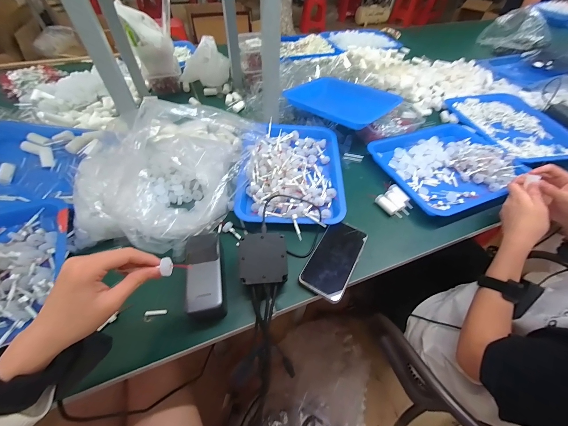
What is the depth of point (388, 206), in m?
0.515
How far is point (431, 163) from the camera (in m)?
0.586
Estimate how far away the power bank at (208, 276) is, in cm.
38.9
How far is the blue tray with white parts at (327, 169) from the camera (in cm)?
54.2
